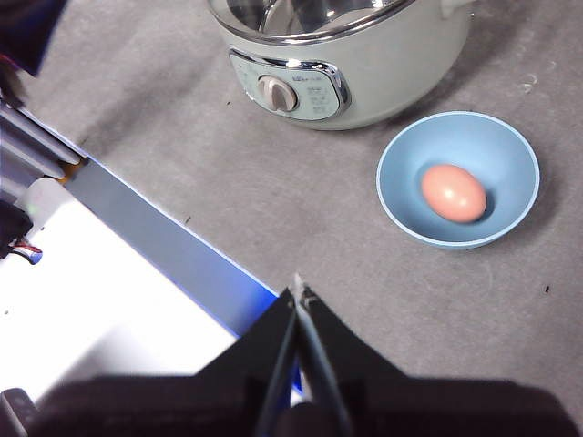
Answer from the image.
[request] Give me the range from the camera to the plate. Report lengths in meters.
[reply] 0.368
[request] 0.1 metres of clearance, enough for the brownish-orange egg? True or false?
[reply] true
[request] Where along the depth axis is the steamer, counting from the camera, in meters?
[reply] 0.352
